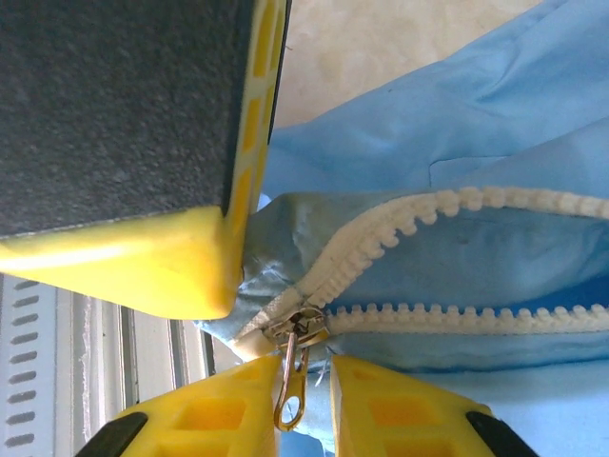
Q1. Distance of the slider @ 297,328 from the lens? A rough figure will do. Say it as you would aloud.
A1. Nine centimetres.

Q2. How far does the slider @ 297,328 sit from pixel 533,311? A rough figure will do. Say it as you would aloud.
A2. Six centimetres.

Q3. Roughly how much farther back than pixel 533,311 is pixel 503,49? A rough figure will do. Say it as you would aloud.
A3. Ten centimetres.

